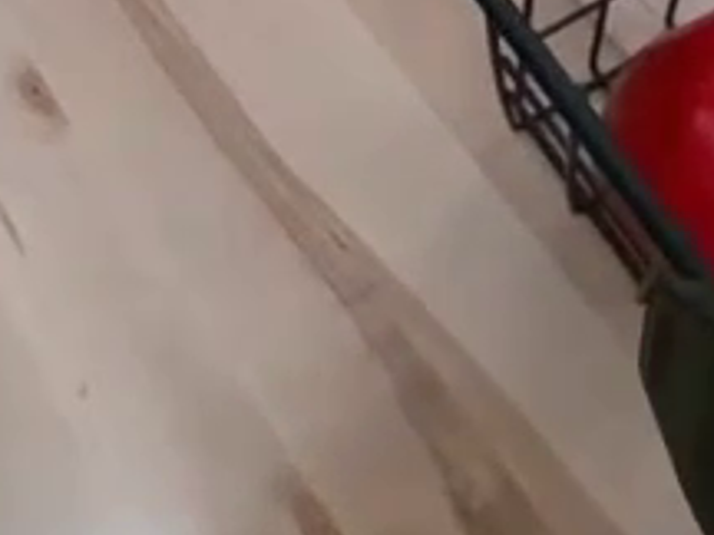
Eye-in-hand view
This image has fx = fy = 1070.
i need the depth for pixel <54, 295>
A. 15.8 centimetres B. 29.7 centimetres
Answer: B.
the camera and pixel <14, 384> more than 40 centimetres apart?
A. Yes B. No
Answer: B.
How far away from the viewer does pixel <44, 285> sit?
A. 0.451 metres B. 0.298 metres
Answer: B.
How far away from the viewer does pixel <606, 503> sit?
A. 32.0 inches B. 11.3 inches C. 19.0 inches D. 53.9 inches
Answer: B.
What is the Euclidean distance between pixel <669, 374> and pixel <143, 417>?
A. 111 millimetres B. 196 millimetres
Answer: B.
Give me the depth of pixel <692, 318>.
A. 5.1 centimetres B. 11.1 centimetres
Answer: B.
